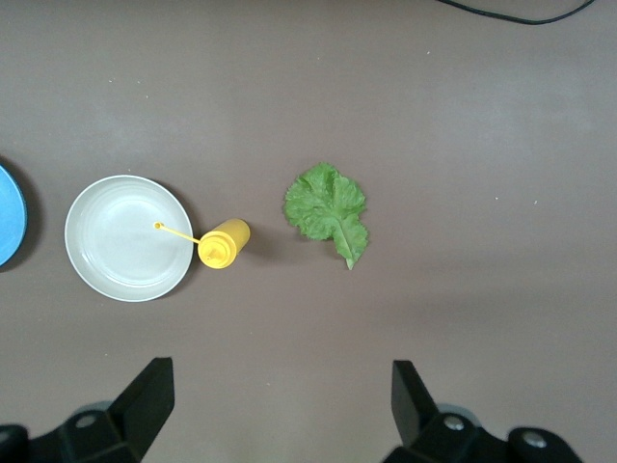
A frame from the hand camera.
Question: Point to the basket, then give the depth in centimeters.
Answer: Not in frame.

Question: Where in the image can you see the lettuce?
Answer: x=328, y=206

